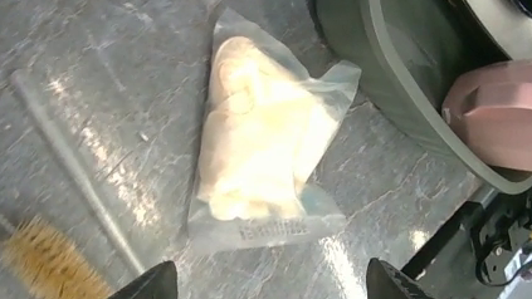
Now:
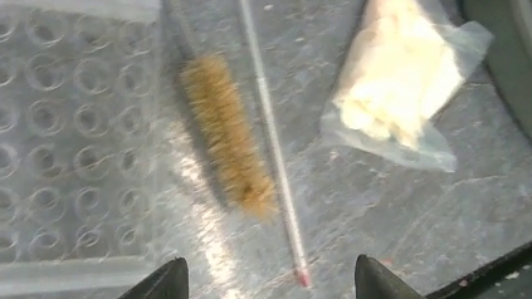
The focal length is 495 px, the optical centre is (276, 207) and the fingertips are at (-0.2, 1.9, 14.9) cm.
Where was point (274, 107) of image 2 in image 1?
[128, 233]
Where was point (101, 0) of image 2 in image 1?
out of view
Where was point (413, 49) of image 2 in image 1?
[274, 117]
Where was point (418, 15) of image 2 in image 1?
[273, 76]
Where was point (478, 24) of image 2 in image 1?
[343, 64]
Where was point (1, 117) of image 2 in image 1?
out of view
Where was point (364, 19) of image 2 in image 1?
[211, 95]
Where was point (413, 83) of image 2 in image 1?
[283, 156]
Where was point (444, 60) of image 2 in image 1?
[313, 115]
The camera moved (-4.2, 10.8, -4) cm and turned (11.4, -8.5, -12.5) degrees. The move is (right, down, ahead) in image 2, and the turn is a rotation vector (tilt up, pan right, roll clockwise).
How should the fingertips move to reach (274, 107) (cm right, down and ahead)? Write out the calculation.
In image 1: (128, 233)
Lens distortion: small
Corrected for the turn = (128, 233) rotated by (-11.4, 8.5, 12.5) degrees = (189, 306)
Disparity in y = 306 − 107 = 199 px
Pixels from centre = 306 − 207 = 99 px
Depth = (focal length × move down − pixels from centre × move ahead) ÷ disparity = (495 × 10.8 − 99 × (-4)) ÷ 199 = (5346 − (-396)) ÷ 199 = 5742 ÷ 199 = 28.9 cm
Right of the camera = (x − centre x) × depth ÷ focal length = (274 − 276) × 28.9 ÷ 495 = -0.1 cm
Down from the camera = (y − centre y) × depth ÷ focal length = (107 − 207) × 28.9 ÷ 495 = -5.8 cm
Offset = (right, down, depth) − fingertips = (-0.1, -5.8, 28.9) − (-0.2, 1.9, 14.9) = (0.1, -7.7, 14.0) cm
Would the fingertips close on that exact spot? no
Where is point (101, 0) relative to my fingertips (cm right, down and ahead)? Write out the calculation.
In image 1: out of view, so can't triangulate
Estimated depth ≈ 20.8 cm
Right of the camera = (x − centre x) × depth ÷ focal length = (101 − 276) × 20.8 ÷ 495 = -7.4 cm
Down from the camera = (y − centre y) × depth ÷ focal length = (0 − 207) × 20.8 ÷ 495 = -8.7 cm
Offset = (right, down, depth) − fingertips = (-7.4, -8.7, 20.8) − (-0.2, 1.9, 14.9) = (-7.2, -10.6, 5.9) cm
Would the fingertips close on that exact spot? no
